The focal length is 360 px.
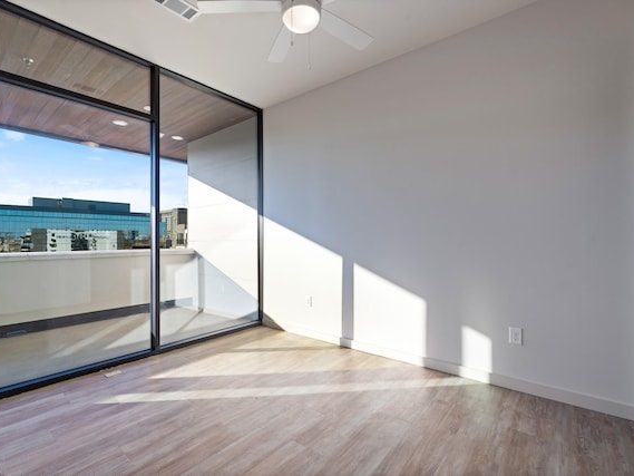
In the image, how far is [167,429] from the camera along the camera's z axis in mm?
2196

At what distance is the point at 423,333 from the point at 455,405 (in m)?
0.72

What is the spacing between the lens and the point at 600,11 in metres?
2.43

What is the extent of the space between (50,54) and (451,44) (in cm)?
321

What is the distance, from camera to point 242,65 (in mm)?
3403

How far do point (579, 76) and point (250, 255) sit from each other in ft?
11.6

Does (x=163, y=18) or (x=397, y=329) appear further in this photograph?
(x=397, y=329)

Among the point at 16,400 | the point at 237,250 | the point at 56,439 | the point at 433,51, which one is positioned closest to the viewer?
the point at 56,439

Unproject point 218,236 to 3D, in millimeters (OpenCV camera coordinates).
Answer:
(-1145, -13, 4132)

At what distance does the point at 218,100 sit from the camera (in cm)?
405

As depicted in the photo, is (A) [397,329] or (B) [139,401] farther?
(A) [397,329]

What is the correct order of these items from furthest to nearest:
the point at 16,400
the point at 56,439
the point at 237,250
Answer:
the point at 237,250 → the point at 16,400 → the point at 56,439

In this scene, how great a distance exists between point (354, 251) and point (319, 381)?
1302mm

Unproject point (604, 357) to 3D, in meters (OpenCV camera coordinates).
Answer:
(1.88, 0.78, 2.42)

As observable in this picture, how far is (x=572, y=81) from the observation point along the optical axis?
251 centimetres

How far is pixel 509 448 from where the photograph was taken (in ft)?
6.74

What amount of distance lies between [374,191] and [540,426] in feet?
7.13

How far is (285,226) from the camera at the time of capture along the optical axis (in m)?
4.24

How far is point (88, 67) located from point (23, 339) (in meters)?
2.25

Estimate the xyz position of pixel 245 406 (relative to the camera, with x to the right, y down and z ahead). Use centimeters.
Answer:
(-50, 118, 249)

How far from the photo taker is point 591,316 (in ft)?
8.06

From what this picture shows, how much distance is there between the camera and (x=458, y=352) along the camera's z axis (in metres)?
2.97

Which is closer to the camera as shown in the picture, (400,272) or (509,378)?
(509,378)
